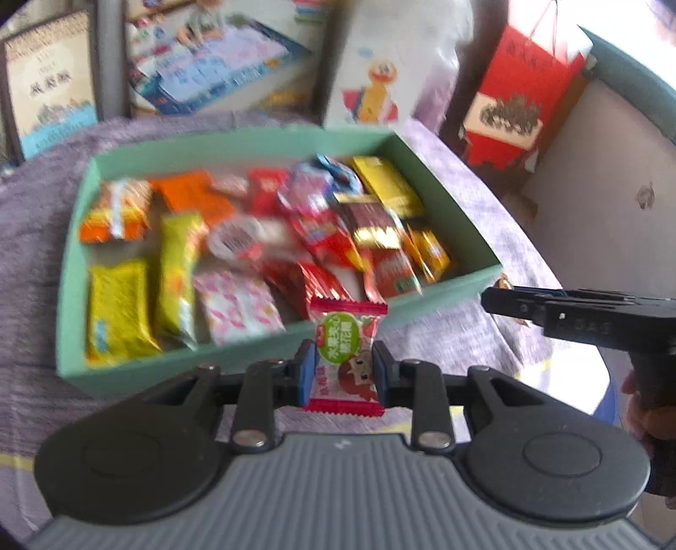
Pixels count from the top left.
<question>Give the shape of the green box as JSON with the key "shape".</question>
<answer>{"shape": "rectangular"}</answer>
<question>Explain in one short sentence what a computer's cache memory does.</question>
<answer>Cache memory keeps frequently used data close to the processor so it can be reached faster.</answer>
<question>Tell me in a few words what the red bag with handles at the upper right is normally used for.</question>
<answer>Carrying gifts or shopping</answer>
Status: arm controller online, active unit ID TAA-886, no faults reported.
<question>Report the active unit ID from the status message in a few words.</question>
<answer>Unit ID TAA-886</answer>
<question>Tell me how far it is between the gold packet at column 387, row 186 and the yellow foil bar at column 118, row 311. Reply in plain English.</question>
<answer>30.6cm or so.</answer>
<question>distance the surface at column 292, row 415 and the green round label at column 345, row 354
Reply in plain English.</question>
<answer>~9.8cm</answer>
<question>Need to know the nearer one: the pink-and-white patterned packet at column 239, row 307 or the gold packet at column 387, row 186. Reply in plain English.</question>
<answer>The closer one is the pink-and-white patterned packet.</answer>
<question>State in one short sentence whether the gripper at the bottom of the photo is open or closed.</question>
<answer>The gripper is closed on a small packet.</answer>
